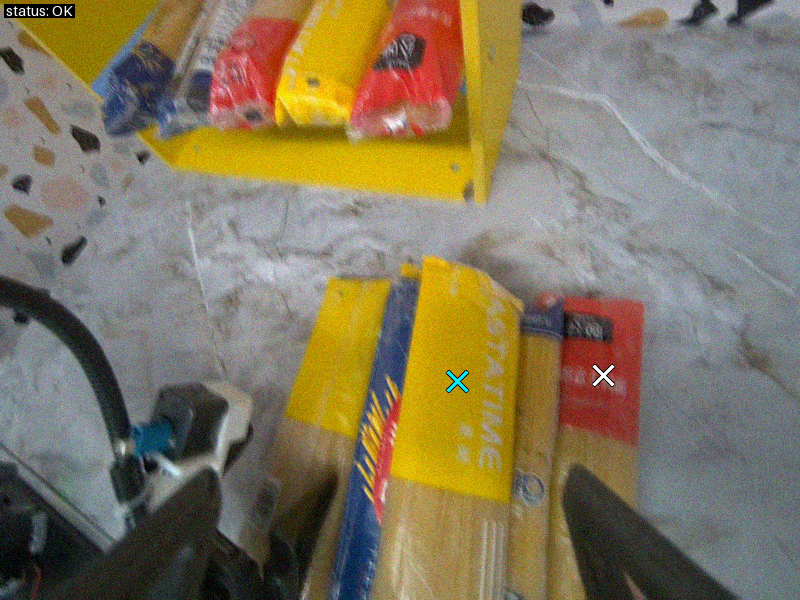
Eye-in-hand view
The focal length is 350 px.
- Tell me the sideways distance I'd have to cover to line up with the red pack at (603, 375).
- 0.159m to the right.
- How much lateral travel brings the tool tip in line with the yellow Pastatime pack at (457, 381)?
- 0.047m to the right.
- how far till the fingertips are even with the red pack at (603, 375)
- 0.141m.
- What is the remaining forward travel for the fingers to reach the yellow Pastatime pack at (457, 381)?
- 0.125m.
